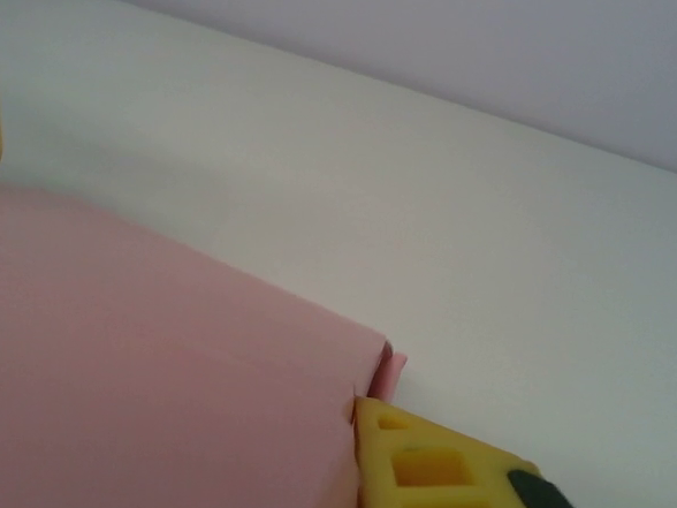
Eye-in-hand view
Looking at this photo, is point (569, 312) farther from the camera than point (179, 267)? Yes.
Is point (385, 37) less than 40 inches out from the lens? Yes.
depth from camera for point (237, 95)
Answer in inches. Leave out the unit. 15.9
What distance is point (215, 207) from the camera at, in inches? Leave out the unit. 10.3
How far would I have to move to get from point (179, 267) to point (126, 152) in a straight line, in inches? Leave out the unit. 4.7
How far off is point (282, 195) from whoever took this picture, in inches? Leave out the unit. 11.3
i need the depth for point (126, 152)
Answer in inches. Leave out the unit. 11.3
